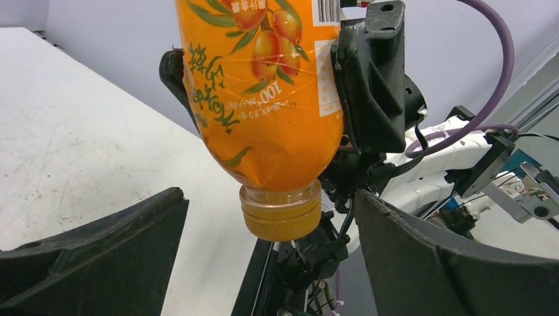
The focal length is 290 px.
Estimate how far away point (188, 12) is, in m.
0.098
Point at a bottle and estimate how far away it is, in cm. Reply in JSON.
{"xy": [259, 78], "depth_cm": 10.2}
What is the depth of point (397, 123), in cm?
14.6
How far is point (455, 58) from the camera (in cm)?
62.8
